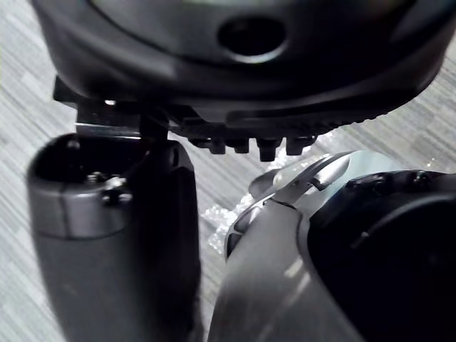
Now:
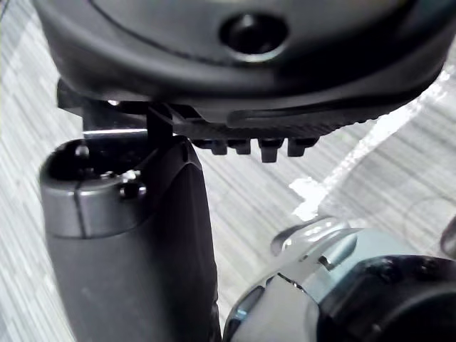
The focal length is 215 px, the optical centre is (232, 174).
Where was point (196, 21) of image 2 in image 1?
moved
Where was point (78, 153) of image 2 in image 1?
on the gripper
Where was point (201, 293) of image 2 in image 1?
on the gripper
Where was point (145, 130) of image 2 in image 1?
moved
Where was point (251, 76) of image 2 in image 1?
moved
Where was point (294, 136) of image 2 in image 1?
on the gripper
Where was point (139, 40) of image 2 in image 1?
moved
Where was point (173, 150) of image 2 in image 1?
on the gripper
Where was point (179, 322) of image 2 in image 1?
on the gripper
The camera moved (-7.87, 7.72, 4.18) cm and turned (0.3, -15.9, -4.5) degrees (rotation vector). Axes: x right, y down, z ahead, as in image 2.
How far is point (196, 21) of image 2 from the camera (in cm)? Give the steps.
In image 1: it moved, so can't triangulate
Depth ≈ 4.9 cm
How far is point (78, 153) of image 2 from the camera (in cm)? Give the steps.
In image 1: it moves with the camera, so can't triangulate
Depth ≈ 5.1 cm
